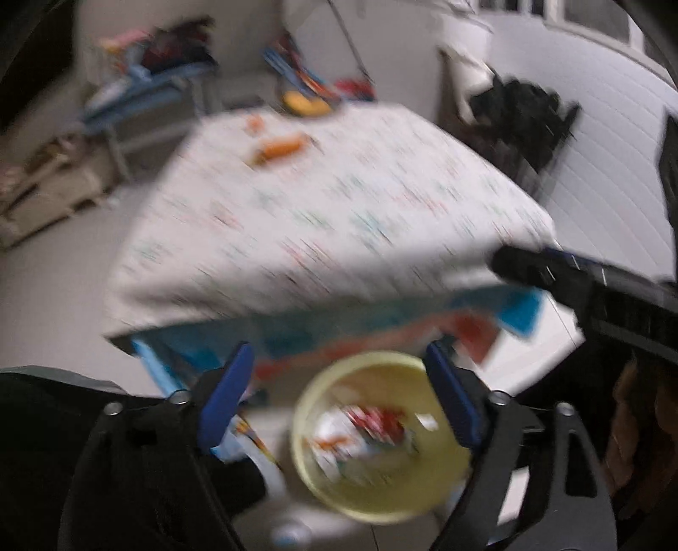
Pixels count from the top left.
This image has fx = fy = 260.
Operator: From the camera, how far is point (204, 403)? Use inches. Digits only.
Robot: 2.7
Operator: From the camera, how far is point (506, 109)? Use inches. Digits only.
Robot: 32.2
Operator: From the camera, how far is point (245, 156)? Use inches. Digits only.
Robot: 12.4
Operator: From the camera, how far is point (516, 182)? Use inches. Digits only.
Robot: 38.2
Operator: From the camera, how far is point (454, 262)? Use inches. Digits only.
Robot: 9.0
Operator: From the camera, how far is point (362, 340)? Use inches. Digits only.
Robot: 13.7
